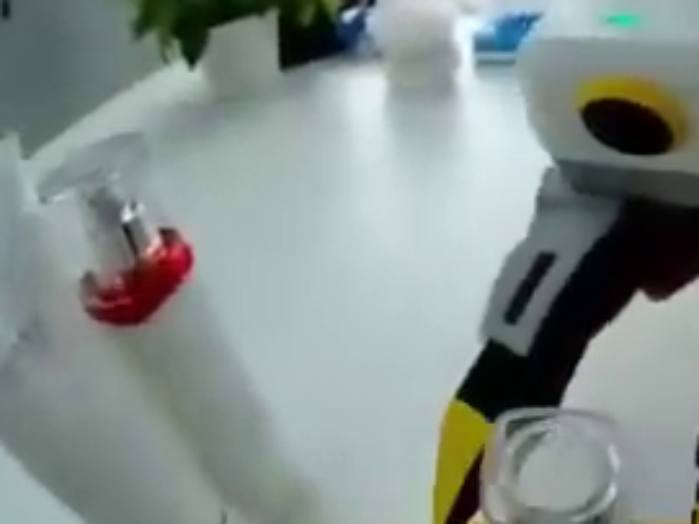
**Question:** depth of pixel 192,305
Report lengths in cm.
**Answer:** 18.1 cm

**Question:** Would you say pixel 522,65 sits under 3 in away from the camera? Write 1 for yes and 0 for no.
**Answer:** 0

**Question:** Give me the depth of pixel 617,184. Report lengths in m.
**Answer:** 0.148 m

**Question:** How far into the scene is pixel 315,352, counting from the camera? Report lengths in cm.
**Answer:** 32.0 cm

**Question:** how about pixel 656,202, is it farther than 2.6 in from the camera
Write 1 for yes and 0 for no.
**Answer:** 1

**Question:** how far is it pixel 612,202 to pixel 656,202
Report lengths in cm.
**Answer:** 1.6 cm

